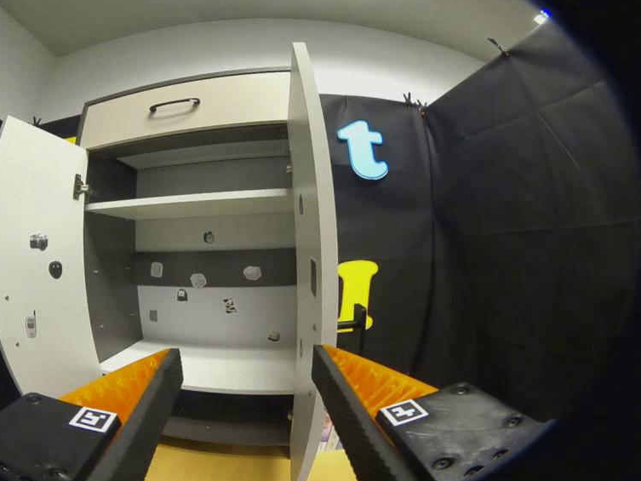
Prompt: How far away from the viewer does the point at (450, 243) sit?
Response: It's 82.3cm away.

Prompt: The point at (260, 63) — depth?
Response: Somewhere near 79.6cm.

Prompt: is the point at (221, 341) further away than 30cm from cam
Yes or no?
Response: yes

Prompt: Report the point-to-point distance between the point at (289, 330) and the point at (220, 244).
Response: I get 32.8cm.

